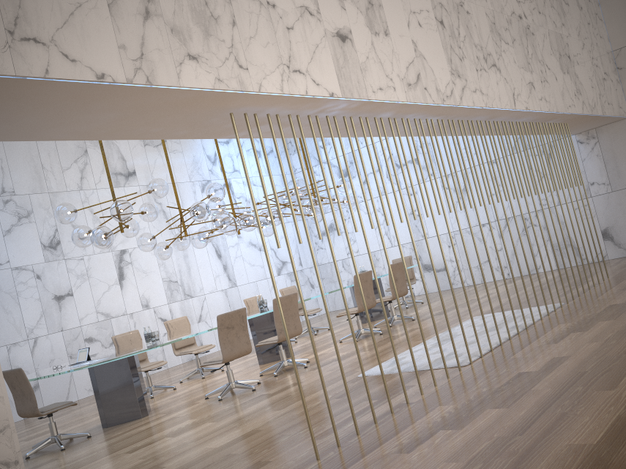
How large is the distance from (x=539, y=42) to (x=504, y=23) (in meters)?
1.12

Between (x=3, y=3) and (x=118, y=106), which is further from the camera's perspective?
(x=118, y=106)

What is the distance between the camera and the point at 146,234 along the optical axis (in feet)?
30.7

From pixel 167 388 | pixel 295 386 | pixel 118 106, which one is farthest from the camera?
pixel 167 388

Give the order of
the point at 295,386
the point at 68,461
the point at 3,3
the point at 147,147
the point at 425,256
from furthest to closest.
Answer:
the point at 425,256 > the point at 147,147 > the point at 295,386 > the point at 68,461 > the point at 3,3

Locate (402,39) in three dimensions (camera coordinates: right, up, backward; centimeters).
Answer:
(82, 179, -603)

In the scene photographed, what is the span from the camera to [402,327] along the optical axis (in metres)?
10.2

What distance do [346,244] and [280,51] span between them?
39.1ft

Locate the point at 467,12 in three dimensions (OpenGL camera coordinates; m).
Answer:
(1.72, 2.47, -7.34)

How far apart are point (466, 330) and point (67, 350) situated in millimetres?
7025

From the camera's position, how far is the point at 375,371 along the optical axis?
7.02 m

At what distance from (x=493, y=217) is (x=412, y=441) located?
405 inches

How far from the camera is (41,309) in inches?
438

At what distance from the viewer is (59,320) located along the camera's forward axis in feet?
37.2

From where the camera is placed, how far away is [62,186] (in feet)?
39.2

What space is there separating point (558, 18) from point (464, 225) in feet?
17.6

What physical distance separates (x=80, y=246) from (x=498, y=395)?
5.44m

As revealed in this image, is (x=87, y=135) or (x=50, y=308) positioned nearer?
(x=87, y=135)

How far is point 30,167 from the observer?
11567mm

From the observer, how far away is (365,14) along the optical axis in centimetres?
563

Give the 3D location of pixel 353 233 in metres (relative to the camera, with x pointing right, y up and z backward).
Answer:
(1.00, 0.03, -16.22)

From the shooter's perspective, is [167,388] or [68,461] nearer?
[68,461]

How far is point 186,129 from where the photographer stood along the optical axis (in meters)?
4.83
